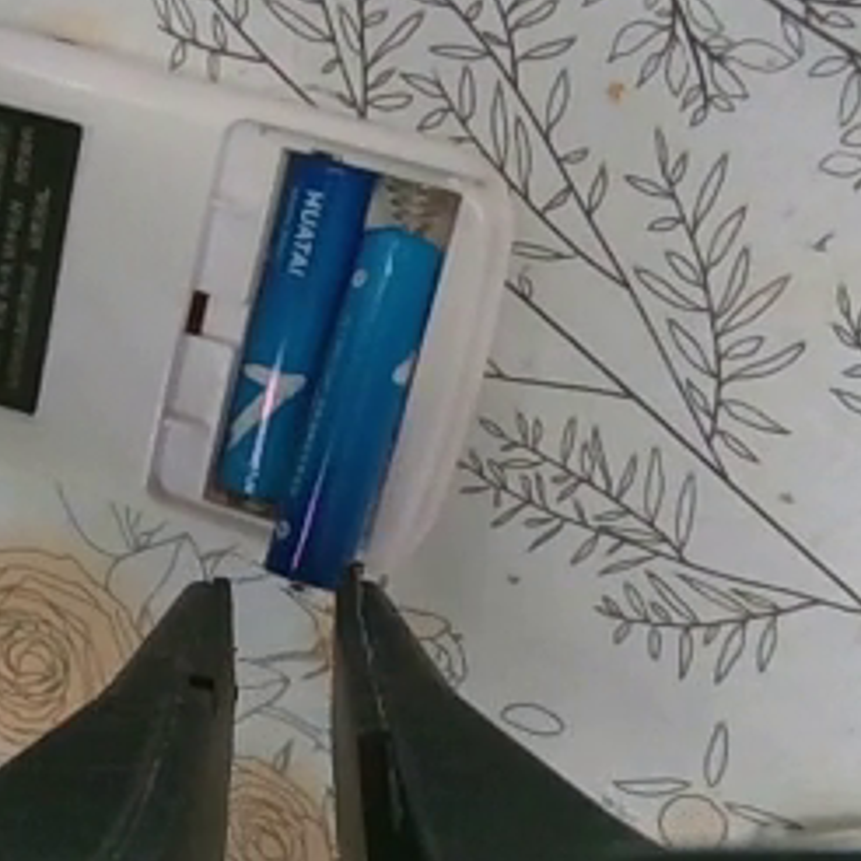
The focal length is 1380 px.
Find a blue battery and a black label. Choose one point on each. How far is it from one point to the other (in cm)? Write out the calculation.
Blue battery: at (320, 201), depth ≈ 16.0 cm
Black label: at (8, 183), depth ≈ 16.7 cm
Difference in the image plane ≈ 3.8 cm
Depth difference = 16.7 − 16.0 = 0.7 cm
Distance = √(difference in the image plane² + depth difference²) = √(3.8² + 0.7²) = 3.9 cm
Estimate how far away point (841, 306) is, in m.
0.16
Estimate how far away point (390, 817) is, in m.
0.09
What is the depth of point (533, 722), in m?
0.19
